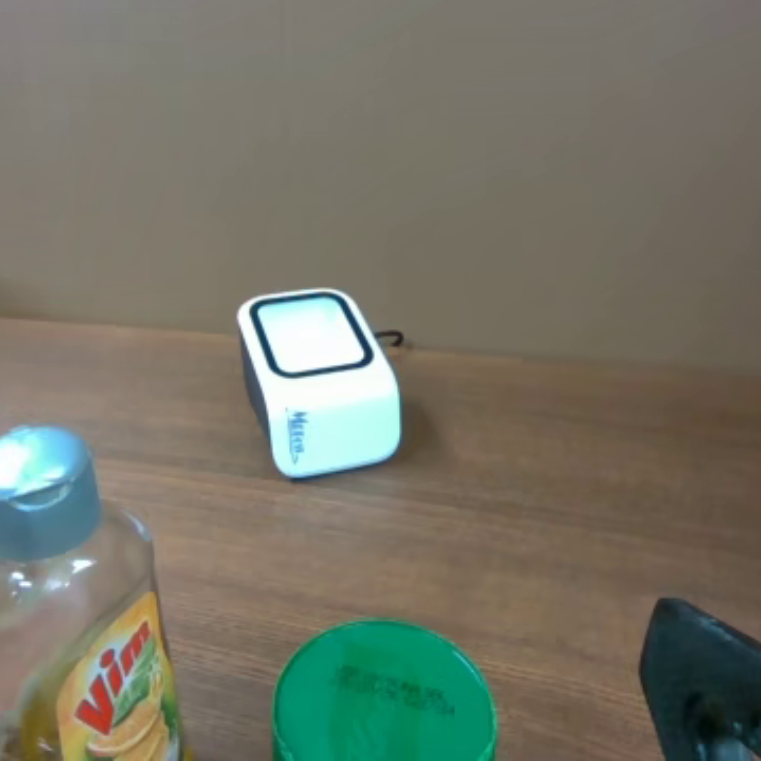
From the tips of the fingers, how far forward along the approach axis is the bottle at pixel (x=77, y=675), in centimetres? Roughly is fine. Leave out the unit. 7
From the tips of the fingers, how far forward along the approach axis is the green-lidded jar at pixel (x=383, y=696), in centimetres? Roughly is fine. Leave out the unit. 7
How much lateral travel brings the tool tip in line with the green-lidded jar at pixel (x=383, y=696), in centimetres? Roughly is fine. 2 right
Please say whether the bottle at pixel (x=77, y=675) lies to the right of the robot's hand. no
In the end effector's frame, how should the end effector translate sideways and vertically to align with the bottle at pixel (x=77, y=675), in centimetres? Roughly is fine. 7 left, then 8 down
